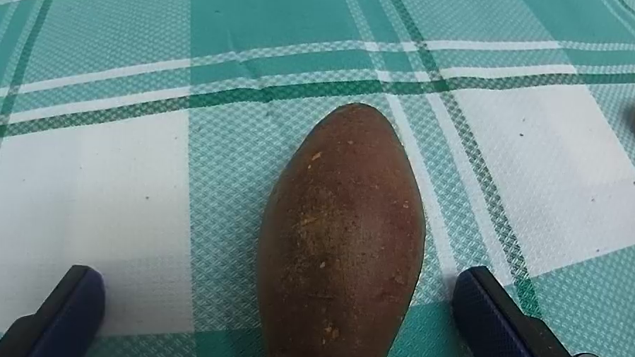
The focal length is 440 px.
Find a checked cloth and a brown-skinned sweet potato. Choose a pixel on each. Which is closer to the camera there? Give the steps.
Checked cloth: pixel (112, 92), depth ≈ 15.7 cm
Brown-skinned sweet potato: pixel (340, 252), depth ≈ 8.3 cm
Compare the depths: 8.3 < 15.7
Closer: brown-skinned sweet potato
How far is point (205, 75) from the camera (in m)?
0.160
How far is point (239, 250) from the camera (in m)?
0.119
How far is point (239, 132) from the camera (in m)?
0.143
